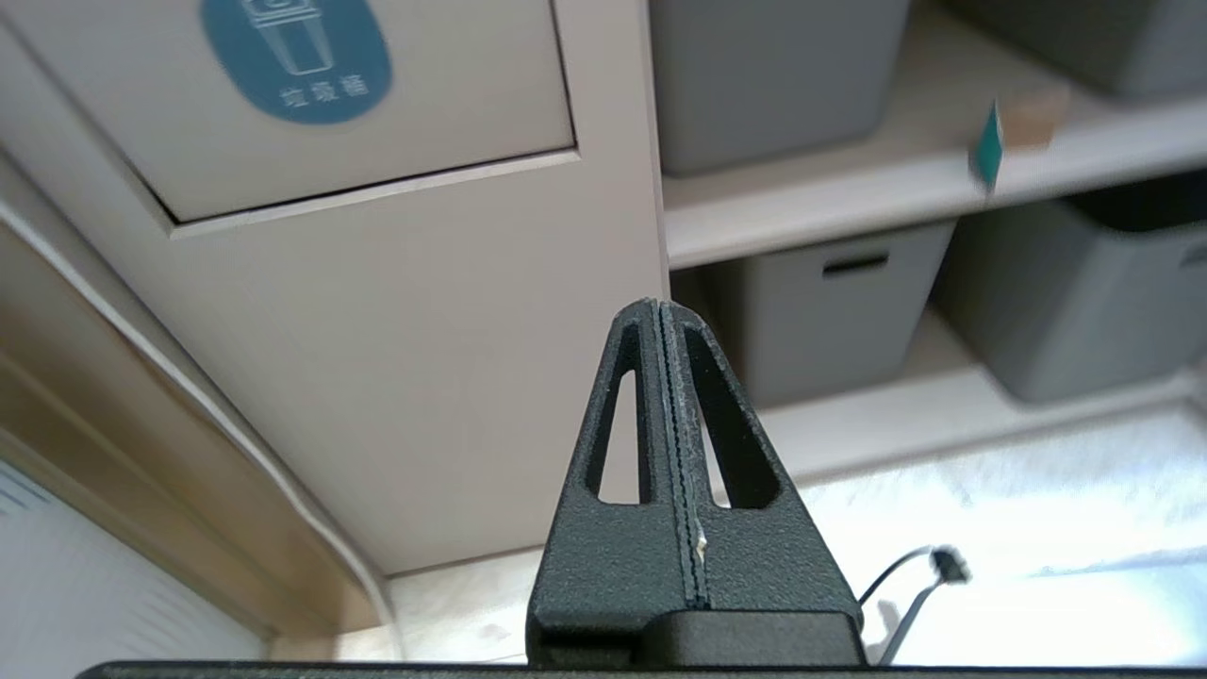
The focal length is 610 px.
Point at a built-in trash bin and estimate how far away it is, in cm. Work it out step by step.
Pixel: (454, 84)
Edges: (88, 111), (569, 111)
Apparent size = 569 - 88 = 481 px
Actual size: about 30.0 cm
Depth = focal length * actual size / apparent size = 610 * 30.0 / 481 = 38.0 cm
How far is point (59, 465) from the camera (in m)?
0.471
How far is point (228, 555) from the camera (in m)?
0.632
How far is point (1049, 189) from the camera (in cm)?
54.8
